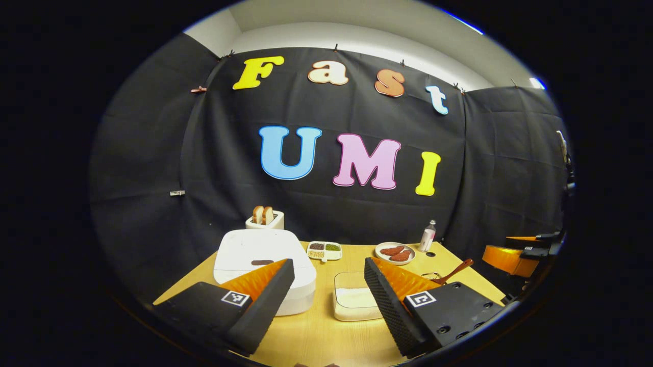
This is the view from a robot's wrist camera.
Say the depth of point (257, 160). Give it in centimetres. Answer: 82.0 centimetres
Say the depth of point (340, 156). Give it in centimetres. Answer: 83.2 centimetres
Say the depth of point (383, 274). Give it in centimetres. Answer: 10.4 centimetres
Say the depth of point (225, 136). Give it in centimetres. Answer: 76.2 centimetres
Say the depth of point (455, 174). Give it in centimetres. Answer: 84.0 centimetres
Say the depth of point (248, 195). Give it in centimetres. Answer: 82.2 centimetres
